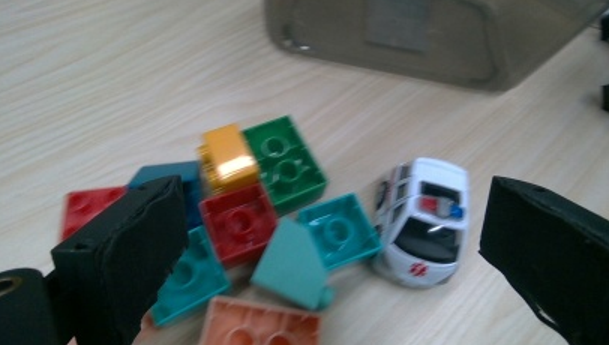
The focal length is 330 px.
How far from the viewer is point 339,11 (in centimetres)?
20.3

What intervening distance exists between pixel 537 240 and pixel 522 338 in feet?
0.436

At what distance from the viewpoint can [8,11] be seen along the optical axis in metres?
0.237

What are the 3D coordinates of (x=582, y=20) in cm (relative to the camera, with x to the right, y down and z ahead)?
(15.7, -8.6, 18.3)

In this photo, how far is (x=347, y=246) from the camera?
0.532 feet

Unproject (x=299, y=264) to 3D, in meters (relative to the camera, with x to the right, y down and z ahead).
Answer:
(-0.002, 0.040, 0.142)

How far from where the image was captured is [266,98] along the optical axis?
22.3cm

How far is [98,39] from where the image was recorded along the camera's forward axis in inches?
9.17

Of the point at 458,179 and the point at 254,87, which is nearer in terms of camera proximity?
the point at 458,179

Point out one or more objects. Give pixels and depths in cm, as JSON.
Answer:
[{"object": "bricks", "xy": [243, 218], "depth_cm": 16.1}, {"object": "smoky plastic bin", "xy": [428, 32], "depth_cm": 20.4}, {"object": "ambulance", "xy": [425, 221], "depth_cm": 15.0}]

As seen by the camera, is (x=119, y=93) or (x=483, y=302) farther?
(x=119, y=93)

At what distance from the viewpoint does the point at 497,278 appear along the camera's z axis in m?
0.179

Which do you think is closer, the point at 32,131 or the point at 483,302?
the point at 483,302

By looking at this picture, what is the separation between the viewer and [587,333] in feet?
0.200

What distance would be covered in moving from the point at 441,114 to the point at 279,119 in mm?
123

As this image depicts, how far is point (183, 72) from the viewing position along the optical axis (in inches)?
8.92

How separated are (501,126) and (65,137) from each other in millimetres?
289

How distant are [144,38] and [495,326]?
28.9 cm
